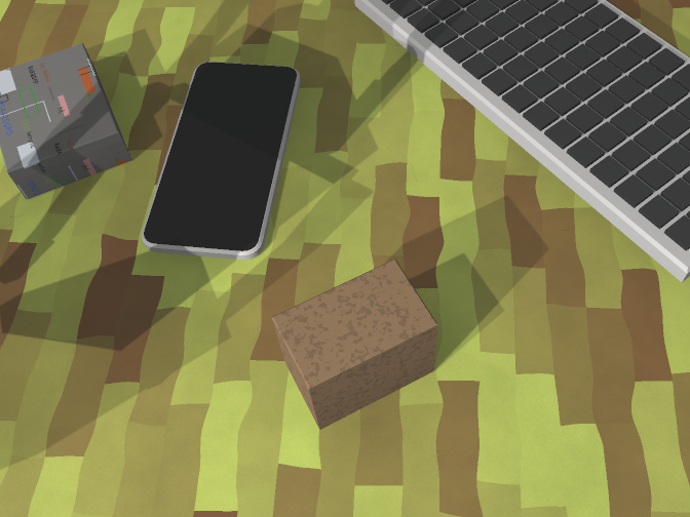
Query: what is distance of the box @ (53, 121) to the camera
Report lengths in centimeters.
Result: Roughly 49.2 centimeters.
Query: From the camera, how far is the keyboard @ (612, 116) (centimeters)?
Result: Roughly 48.6 centimeters.
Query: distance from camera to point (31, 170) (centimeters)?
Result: Roughly 48.0 centimeters.
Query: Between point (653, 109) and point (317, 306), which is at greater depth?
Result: Point (653, 109).
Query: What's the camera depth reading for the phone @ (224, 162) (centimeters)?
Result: Roughly 49.3 centimeters.
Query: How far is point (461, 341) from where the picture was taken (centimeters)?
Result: Roughly 42.8 centimeters.
